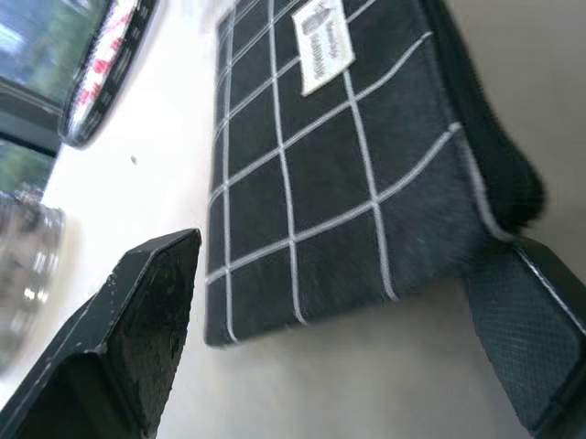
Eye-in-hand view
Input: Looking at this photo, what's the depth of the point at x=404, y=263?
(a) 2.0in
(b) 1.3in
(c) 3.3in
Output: (c) 3.3in
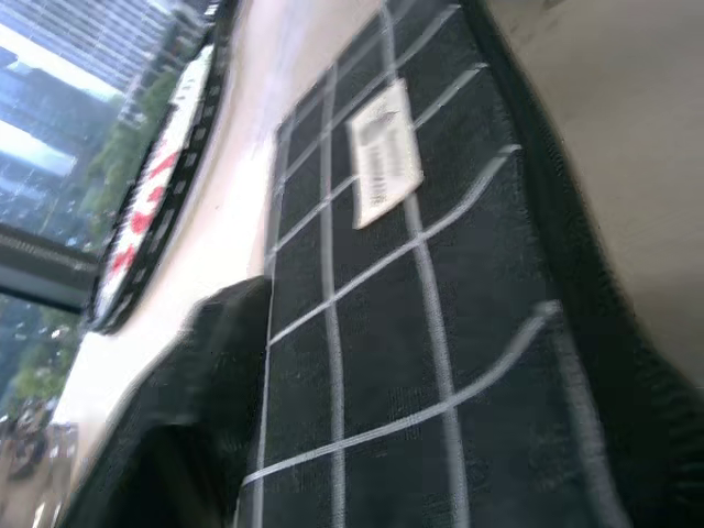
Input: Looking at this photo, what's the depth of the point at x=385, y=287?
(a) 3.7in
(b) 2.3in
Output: (a) 3.7in
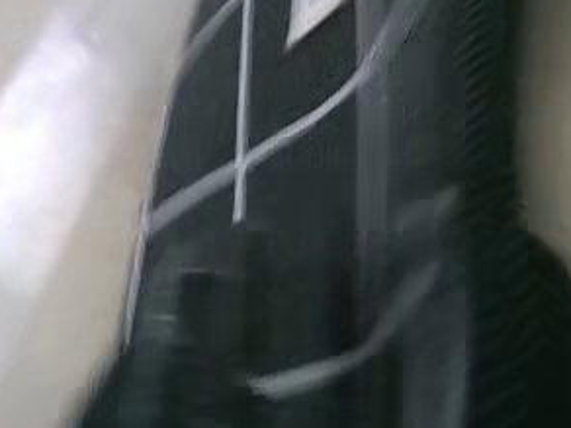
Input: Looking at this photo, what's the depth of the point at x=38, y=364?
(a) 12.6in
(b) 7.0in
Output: (b) 7.0in
